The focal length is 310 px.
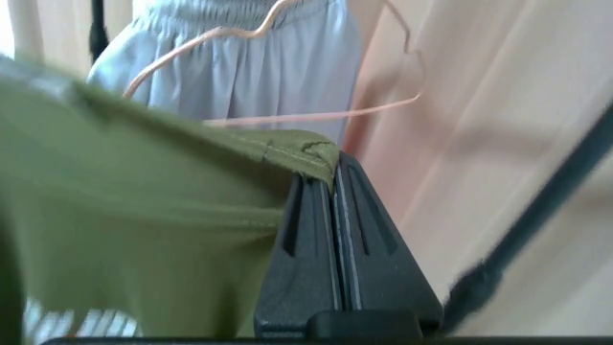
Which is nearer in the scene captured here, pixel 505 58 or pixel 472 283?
pixel 472 283

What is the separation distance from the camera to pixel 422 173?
0.561 meters

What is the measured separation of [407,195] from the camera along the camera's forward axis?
1.920 ft

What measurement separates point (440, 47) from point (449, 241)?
1.128 ft

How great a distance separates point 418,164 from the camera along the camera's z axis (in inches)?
21.98

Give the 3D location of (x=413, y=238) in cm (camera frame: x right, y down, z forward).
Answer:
(21.4, 12.9, 61.8)

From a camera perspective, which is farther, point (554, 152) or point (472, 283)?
point (554, 152)

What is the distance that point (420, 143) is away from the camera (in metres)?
0.545

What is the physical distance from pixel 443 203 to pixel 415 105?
0.185 metres

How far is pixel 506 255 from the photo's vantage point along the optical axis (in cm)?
29.3

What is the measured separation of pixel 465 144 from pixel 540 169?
0.114 m

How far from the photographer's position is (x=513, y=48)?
0.439 metres

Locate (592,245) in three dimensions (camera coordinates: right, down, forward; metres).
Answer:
(0.454, 0.116, 0.490)

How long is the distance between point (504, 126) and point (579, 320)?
0.380 m

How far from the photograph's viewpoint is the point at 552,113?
447 mm

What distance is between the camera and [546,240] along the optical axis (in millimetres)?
514

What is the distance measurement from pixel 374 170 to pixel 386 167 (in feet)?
0.079

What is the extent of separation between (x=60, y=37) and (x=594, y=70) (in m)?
1.301

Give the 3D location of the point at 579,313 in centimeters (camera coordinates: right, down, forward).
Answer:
(47.8, 24.5, 53.9)

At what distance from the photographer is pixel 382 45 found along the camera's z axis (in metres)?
0.515
